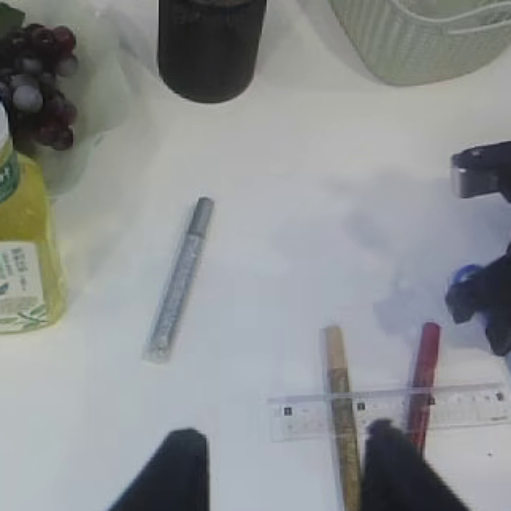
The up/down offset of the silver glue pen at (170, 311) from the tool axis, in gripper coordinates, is 13.9 cm down.
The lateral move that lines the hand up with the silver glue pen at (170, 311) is 7.4 cm to the left.
